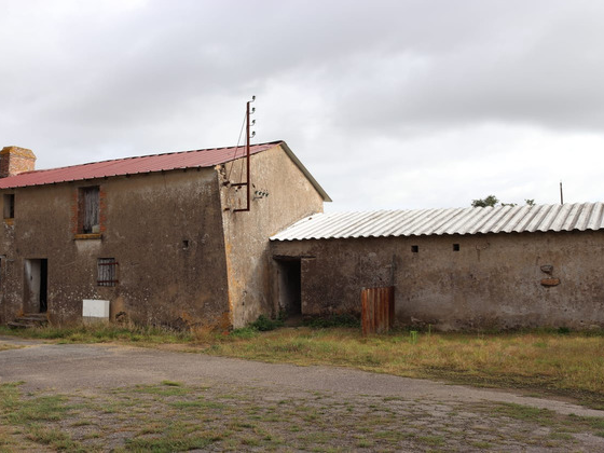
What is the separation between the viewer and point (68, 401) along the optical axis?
666 centimetres

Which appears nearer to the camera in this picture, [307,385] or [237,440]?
[237,440]

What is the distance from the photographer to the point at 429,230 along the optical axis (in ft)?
48.8

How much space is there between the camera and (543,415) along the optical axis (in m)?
6.24

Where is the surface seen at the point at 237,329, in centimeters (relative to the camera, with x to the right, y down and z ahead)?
(-167, 267, 1427)

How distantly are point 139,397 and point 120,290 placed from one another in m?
8.80

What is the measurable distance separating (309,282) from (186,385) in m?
8.21

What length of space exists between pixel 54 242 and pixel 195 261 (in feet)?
16.5

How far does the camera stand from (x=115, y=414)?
6.03 m

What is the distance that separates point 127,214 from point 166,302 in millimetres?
2808

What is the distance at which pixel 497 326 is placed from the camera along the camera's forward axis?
548 inches

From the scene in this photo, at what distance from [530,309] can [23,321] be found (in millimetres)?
14053

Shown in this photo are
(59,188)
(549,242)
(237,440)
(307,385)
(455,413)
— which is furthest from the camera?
(59,188)

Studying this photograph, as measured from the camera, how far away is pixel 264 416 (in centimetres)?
595

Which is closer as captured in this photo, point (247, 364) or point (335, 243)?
point (247, 364)

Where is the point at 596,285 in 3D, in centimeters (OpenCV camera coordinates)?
(674, 135, 1324)

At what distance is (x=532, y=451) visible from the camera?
4913 mm

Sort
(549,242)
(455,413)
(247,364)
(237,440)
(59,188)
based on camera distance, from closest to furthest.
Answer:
(237,440)
(455,413)
(247,364)
(549,242)
(59,188)

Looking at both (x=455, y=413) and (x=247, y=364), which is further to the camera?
(x=247, y=364)

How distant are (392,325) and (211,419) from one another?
9.63 m

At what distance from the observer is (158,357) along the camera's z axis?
10.9 metres

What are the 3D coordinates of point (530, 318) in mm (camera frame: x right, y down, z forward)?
(5431, 2205, 13675)

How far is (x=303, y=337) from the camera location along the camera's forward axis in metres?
13.6
